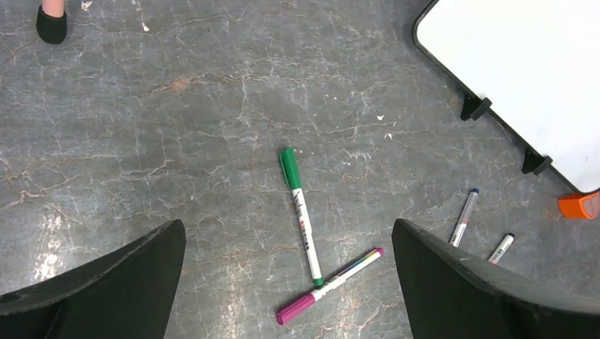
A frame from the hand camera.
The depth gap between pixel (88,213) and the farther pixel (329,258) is 96 mm.
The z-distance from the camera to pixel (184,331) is 302 mm.
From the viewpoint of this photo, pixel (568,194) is 608 mm away.
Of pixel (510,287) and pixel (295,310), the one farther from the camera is pixel (295,310).
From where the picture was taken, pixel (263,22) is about 379 mm away.
